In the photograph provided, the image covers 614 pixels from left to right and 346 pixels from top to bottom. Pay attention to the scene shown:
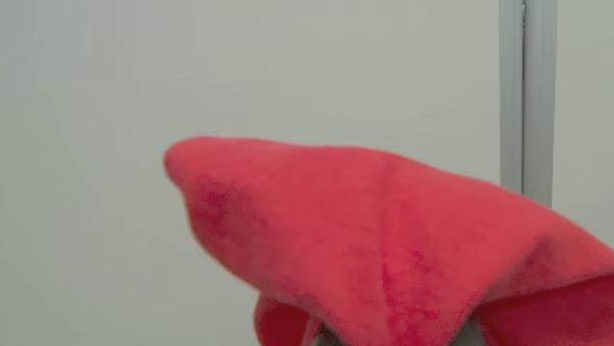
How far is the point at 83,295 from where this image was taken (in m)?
0.609

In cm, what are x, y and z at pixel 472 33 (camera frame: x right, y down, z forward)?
(19.6, -16.6, 57.1)

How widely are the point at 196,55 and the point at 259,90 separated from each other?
0.073 metres

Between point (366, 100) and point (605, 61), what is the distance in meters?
0.310

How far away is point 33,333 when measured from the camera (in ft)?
2.018

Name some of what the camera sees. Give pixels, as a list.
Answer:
- garment [409,267]

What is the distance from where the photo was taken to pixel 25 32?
56.3 cm

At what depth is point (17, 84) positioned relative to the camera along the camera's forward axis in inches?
22.48

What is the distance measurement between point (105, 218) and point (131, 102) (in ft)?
0.436

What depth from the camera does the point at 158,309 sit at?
61.4 cm

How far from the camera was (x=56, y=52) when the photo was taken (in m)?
0.567

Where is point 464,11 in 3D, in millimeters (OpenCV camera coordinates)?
(185, -190, 566)

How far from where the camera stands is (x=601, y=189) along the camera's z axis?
0.594 metres

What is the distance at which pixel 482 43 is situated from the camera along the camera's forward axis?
0.572 metres

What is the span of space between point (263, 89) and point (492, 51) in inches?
10.78
